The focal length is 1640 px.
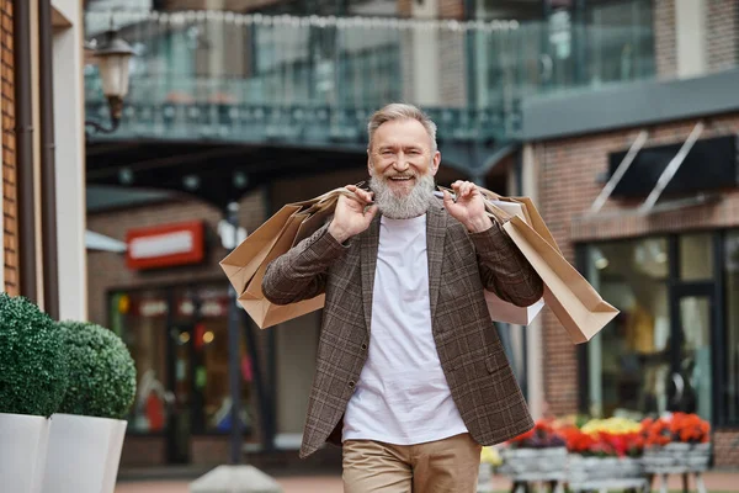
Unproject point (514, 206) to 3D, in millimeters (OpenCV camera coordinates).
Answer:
(493, -136, 5574)

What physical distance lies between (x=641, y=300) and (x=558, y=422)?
372 inches

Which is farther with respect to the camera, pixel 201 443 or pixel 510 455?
pixel 201 443

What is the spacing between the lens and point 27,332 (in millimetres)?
6535

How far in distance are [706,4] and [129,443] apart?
14.9 metres

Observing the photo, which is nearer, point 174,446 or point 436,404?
point 436,404

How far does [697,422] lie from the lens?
1455 centimetres

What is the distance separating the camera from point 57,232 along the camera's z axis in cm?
1050

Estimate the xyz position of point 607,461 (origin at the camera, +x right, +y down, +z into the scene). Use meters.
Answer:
(2.00, 1.81, 13.75)

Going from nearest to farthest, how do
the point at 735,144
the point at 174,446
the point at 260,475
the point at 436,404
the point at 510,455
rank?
the point at 436,404 < the point at 510,455 < the point at 260,475 < the point at 735,144 < the point at 174,446

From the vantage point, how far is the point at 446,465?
5.32m

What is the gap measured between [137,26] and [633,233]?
299 inches

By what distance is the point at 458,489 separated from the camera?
535 cm

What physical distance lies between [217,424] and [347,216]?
25312mm

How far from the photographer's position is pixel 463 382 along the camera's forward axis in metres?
5.35

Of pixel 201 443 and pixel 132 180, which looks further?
pixel 201 443

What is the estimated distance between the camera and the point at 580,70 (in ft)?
79.6

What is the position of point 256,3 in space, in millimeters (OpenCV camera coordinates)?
(-2027, -4376, 29438)

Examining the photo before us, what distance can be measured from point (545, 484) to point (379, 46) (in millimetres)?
10449

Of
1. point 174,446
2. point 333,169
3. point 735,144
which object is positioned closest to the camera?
point 735,144

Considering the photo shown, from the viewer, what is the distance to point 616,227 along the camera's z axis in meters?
23.6

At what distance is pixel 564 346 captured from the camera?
2453 cm

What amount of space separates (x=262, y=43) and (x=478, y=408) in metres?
18.6
